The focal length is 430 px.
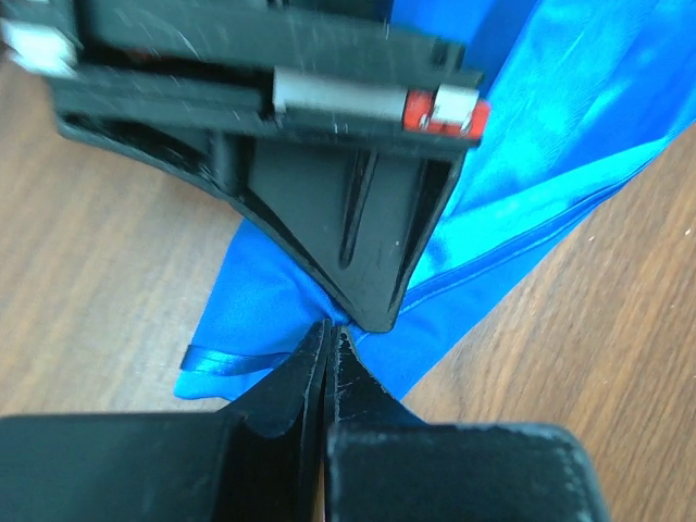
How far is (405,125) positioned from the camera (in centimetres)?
9.6

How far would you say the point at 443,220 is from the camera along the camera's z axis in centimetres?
16.7

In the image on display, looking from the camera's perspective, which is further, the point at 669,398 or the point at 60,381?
the point at 669,398

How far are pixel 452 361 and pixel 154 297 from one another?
0.411 ft

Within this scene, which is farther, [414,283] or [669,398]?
[669,398]

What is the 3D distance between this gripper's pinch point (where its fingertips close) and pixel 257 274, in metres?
0.03

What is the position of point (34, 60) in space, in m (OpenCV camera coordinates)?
(-0.057, -0.036, 0.075)

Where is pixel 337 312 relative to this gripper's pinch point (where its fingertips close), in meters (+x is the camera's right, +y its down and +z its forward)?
(0.002, -0.006, 0.012)

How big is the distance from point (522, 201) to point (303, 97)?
11.3cm

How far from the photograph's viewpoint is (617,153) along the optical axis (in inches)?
6.93

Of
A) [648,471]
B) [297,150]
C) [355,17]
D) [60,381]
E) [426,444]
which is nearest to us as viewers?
[426,444]

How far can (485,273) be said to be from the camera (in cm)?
17.4

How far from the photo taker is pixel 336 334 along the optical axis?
130 millimetres

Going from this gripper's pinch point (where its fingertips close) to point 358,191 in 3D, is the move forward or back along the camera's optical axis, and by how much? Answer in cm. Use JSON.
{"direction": "back", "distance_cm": 2.1}

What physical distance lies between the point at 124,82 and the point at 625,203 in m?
0.20

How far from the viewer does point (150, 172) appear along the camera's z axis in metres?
0.17

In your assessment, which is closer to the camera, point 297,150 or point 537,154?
point 297,150

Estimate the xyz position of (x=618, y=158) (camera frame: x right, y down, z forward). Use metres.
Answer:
(0.110, -0.045, 0.176)

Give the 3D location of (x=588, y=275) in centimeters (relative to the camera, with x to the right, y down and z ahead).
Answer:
(10.4, 0.5, 18.8)

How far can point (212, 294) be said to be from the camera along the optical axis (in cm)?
15.3

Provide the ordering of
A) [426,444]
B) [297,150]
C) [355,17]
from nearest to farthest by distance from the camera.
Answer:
[426,444]
[355,17]
[297,150]

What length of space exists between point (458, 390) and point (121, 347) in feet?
0.46

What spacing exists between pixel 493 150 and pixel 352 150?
0.08 meters

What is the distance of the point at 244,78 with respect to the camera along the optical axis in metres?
0.10

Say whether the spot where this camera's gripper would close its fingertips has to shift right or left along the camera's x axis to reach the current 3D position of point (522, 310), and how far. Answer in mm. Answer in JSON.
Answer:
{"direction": "right", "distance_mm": 81}

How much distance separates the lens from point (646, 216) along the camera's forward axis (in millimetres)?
190

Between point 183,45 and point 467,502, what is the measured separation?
8.8cm
